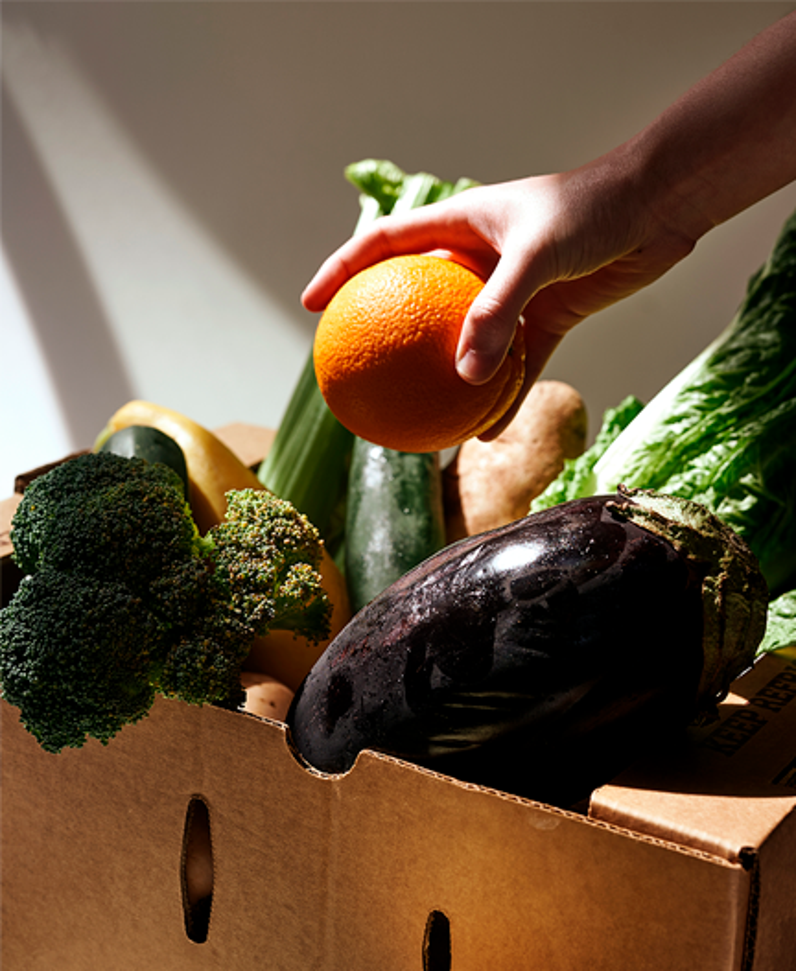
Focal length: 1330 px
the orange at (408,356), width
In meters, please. I'd estimate 0.074 m.
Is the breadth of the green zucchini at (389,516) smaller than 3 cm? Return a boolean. False
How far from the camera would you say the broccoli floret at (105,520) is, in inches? The depth is 20.0 in.
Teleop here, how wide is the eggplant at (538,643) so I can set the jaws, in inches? Close to 3.7 in.
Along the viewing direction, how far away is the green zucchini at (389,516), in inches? 27.0 in, roughly.
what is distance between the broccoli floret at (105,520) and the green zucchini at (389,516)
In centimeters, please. Around 20.8 cm.
